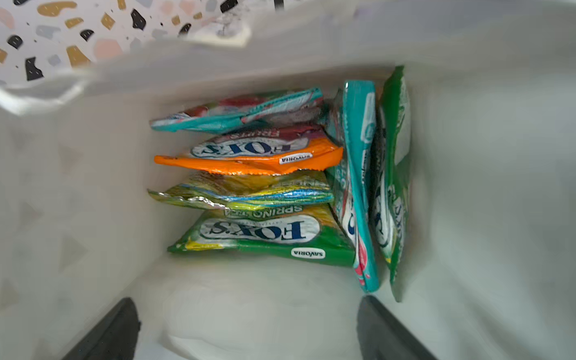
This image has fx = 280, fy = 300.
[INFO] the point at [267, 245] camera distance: 8.6 inches
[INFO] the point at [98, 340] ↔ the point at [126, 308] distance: 0.5 inches
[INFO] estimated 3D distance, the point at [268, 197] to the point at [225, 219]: 1.7 inches
